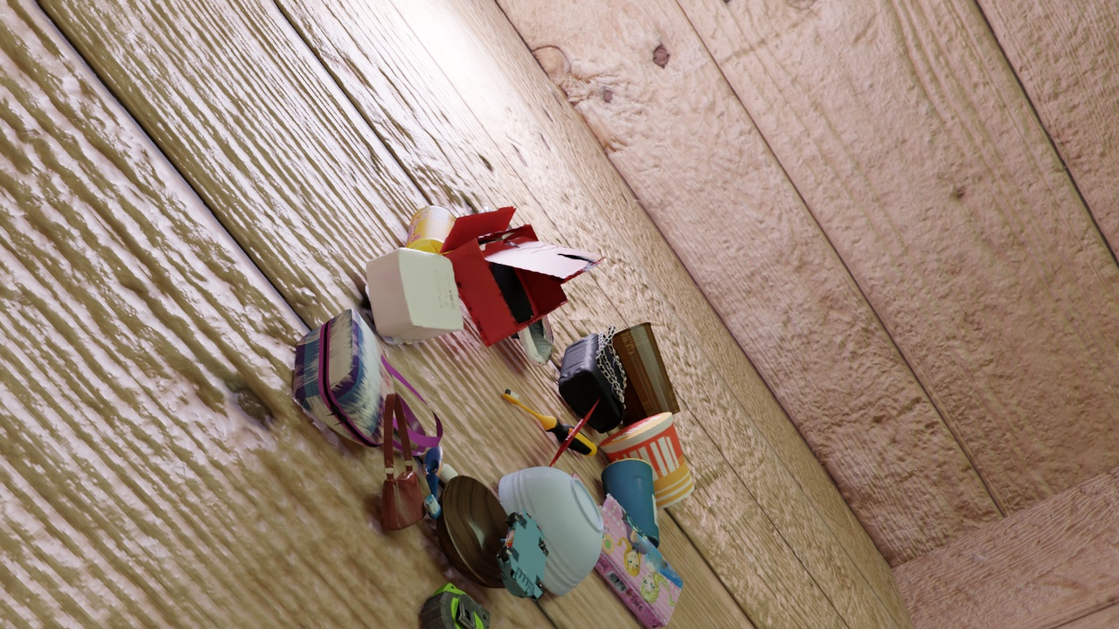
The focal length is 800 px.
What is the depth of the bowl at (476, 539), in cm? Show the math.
Opposite edges: (474, 478), (468, 579)
True span ~ 10.1 cm
Apparent span = sqrt((474 - 468)**2 + (579 - 478)**2) = 101 px
Depth = focal length * true span / apparent span = 800 * 10.1 / 101 = 80.0 cm
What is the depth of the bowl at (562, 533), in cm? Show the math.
Opposite edges: (517, 470), (577, 585)
True span ~ 14.7 cm
Apparent span = sqrt((577 - 517)**2 + (585 - 470)**2) = 130 px
Depth = focal length * true span / apparent span = 800 * 14.7 / 130 = 90.5 cm
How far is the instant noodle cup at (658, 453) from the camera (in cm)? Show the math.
Opposite edges: (632, 423), (670, 506)
True span ~ 14.4 cm
Apparent span = sqrt((670 - 632)**2 + (506 - 423)**2) = 91 px
Depth = focal length * true span / apparent span = 800 * 14.4 / 91 = 126.6 cm
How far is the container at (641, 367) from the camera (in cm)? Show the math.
Opposite edges: (628, 327), (651, 416)
True span ~ 16.4 cm
Apparent span = sqrt((651 - 628)**2 + (416 - 327)**2) = 92 px
Depth = focal length * true span / apparent span = 800 * 16.4 / 92 = 142.6 cm
